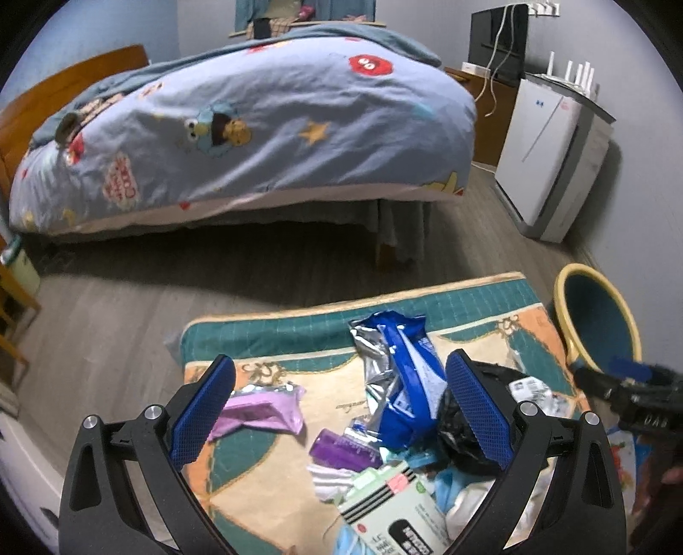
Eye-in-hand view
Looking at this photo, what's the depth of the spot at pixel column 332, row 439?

20.8cm

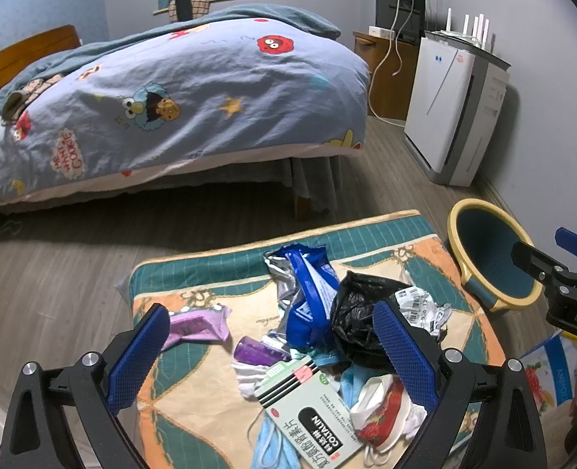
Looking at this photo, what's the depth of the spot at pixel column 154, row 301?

32.0cm

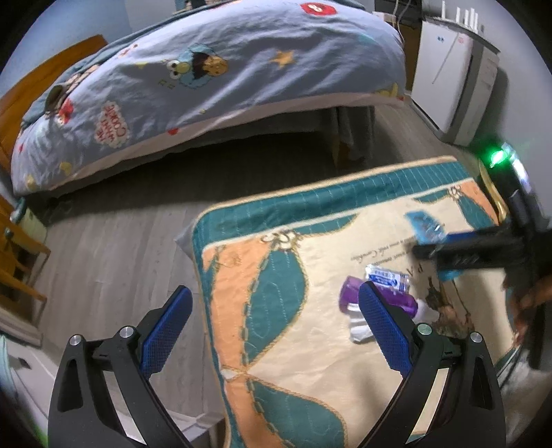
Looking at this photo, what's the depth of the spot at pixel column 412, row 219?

21.8cm

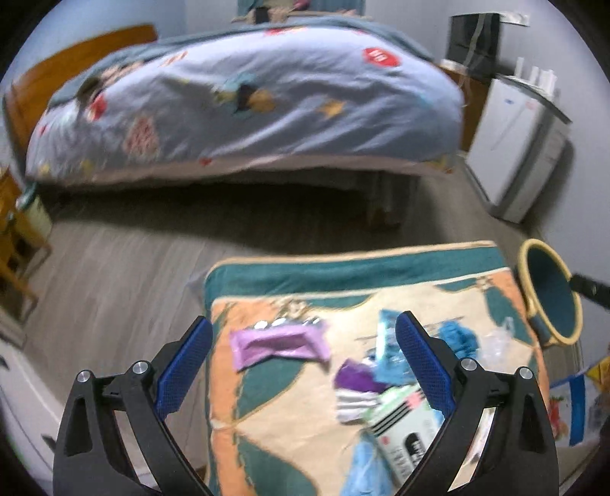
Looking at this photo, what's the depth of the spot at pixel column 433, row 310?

29.0cm

